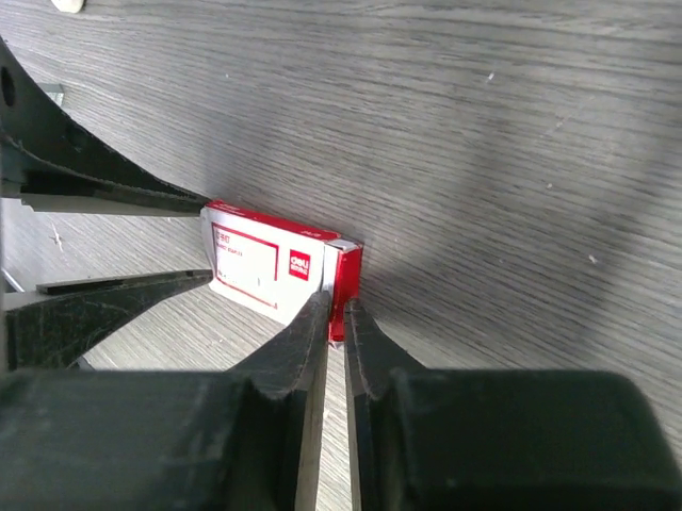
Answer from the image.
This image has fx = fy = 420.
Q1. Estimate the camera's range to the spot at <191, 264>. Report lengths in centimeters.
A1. Maybe 21.4 cm.

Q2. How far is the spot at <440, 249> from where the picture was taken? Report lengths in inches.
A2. The depth is 5.0 in.

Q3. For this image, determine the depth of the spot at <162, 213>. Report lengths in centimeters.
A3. Looks like 16.8 cm.

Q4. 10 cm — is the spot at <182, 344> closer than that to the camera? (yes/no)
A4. No

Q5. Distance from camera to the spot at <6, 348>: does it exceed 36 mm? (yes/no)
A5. Yes

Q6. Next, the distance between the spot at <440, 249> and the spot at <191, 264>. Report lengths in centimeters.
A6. Straight line: 13.8 cm.

